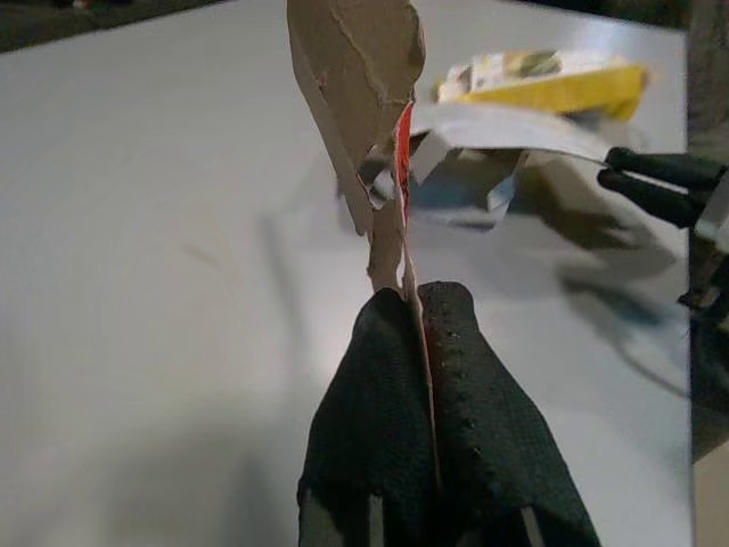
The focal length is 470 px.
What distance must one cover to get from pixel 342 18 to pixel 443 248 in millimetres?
211

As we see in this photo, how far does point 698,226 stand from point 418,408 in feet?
0.902

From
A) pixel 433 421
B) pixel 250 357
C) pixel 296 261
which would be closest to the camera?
pixel 433 421

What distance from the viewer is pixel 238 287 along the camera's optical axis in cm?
26.7

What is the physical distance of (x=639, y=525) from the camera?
18.7cm

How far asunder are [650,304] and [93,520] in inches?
11.94

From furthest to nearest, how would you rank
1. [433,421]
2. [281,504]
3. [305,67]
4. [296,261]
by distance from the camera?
1. [296,261]
2. [281,504]
3. [305,67]
4. [433,421]

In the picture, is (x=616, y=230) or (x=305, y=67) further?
(x=616, y=230)

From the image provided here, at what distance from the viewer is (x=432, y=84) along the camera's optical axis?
0.518 metres

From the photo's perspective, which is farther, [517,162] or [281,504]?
[517,162]

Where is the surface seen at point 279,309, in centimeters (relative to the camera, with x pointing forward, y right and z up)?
(25.7, -4.9, -2.0)

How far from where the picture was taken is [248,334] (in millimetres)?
243

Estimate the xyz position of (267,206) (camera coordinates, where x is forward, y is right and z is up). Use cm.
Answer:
(32.6, -7.1, 4.7)

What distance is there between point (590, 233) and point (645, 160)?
0.062m

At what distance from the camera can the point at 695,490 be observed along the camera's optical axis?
0.654 ft

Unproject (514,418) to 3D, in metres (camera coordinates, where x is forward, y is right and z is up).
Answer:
(0.061, 0.019, -0.019)

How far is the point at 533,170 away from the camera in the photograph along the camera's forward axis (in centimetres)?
38.5

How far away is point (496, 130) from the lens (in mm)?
308

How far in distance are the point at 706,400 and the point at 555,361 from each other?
0.246 ft

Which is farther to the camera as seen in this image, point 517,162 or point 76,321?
point 517,162

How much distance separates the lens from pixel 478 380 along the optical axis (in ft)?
0.214

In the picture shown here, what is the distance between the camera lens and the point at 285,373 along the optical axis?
0.227 metres
